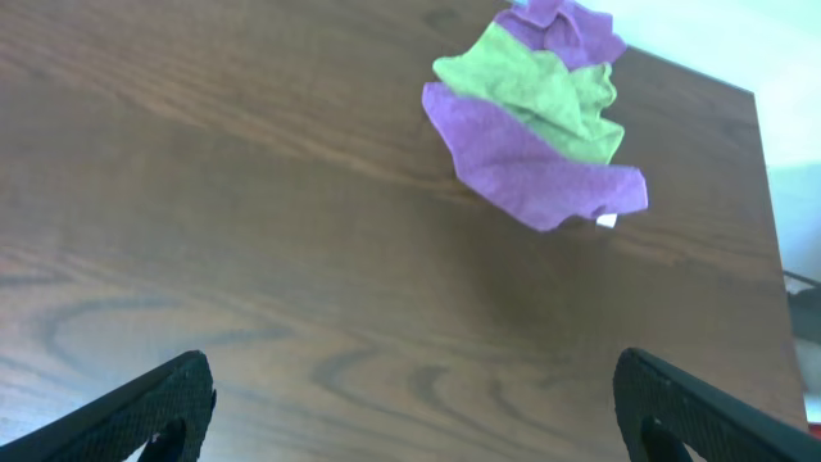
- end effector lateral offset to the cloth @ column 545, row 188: right 14.6 centimetres
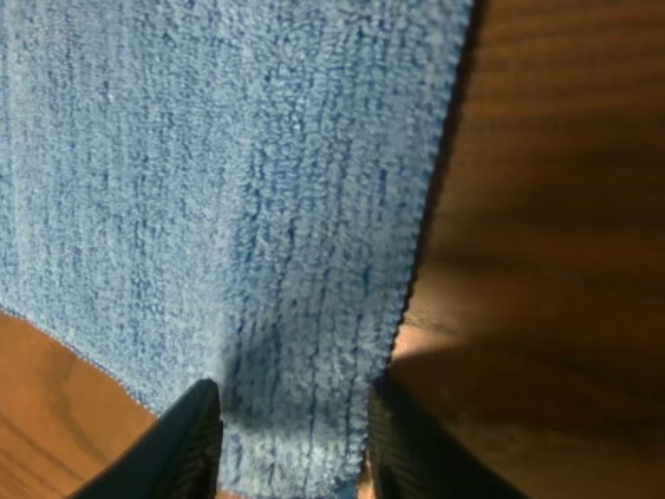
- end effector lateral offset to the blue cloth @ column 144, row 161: left 3.8 centimetres
